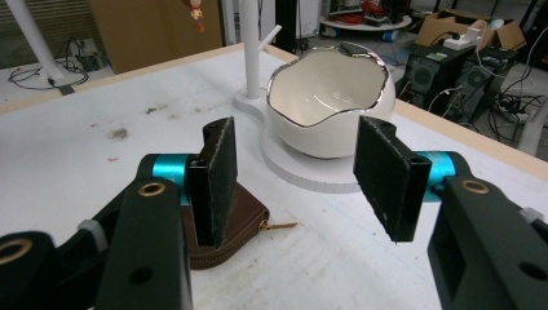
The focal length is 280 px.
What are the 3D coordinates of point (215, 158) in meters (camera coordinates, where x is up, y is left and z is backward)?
(-0.001, 0.018, -0.085)

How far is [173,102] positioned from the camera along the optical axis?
444 mm

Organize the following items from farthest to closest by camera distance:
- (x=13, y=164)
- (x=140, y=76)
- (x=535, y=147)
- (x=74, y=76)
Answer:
(x=74, y=76), (x=535, y=147), (x=140, y=76), (x=13, y=164)

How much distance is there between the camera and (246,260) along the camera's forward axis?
9.22 inches

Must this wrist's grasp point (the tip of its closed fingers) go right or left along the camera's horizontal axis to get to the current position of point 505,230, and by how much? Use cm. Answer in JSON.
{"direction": "right", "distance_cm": 4.0}

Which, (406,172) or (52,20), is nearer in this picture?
(406,172)

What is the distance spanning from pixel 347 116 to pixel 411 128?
0.606 ft

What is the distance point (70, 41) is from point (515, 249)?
2.595 m

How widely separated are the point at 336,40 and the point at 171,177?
2907 millimetres

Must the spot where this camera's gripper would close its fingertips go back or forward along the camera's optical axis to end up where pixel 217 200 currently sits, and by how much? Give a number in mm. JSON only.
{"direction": "back", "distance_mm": 25}

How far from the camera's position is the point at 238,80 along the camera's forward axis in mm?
506

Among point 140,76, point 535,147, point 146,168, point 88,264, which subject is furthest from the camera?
point 535,147

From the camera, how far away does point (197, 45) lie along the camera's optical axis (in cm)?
195.6

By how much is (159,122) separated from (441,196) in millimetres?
392

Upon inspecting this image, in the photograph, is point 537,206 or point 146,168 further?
point 537,206

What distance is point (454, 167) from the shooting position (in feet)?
0.274

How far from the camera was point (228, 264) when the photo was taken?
0.232 m

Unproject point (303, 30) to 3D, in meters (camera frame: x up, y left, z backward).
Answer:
(1.075, -0.253, -2.423)

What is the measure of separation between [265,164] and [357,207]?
0.112 m

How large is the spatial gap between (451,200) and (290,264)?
0.182 m

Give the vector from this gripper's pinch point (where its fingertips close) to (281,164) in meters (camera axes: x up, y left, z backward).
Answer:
(-0.004, 0.001, -0.195)

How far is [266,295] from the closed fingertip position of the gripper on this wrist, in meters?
0.142

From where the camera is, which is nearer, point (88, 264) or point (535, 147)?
point (88, 264)

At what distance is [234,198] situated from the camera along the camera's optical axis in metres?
0.253

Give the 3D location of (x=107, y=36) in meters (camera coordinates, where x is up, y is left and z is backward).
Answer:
(0.707, 0.994, -1.670)

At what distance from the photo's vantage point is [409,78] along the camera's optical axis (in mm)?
1472

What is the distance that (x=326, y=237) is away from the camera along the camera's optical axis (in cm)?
25.1
